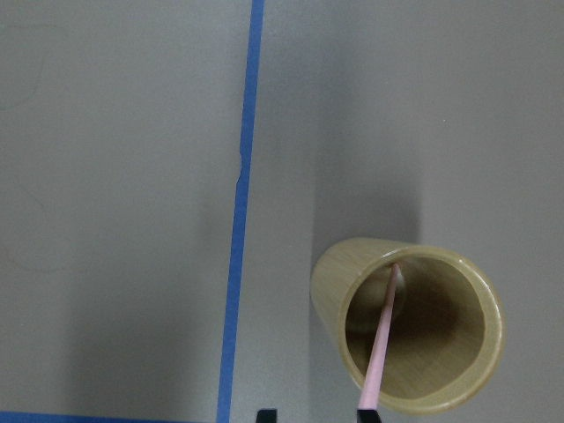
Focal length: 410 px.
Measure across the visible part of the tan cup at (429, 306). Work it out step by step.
True span: about 8.0 cm
Edge pixels: (340, 354), (486, 277)
Span in the image = sqrt((486 - 340)^2 + (354 - 277)^2) = 165 px
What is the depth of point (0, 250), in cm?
31.1
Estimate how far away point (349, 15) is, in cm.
34.0
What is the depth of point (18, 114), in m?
0.319
